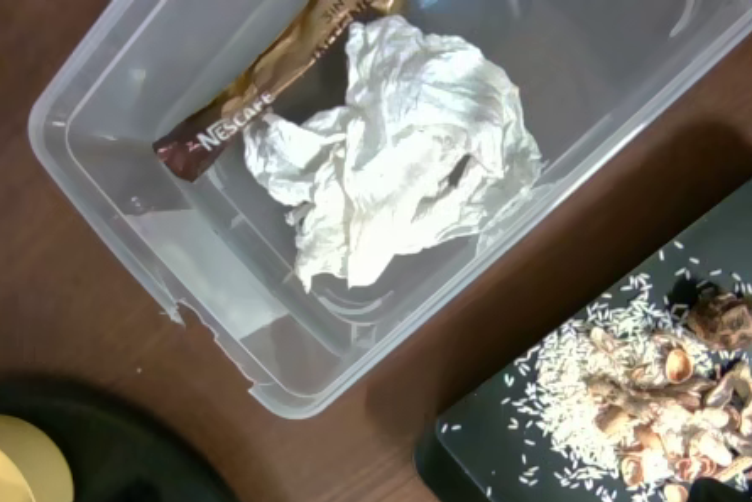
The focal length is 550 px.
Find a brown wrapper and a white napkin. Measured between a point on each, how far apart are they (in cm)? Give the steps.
Brown wrapper: at (190, 149), depth ≈ 29.9 cm
White napkin: at (359, 168), depth ≈ 28.9 cm
Offset across the image ≈ 9.4 cm
Depth offset = 29.9 − 28.9 = 1.0 cm
Distance = √(offset across the image² + depth offset²) = √(9.4² + 1.0²) = 9.5 cm
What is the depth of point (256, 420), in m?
0.366
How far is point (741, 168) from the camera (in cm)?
30.4
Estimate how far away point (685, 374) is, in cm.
31.9
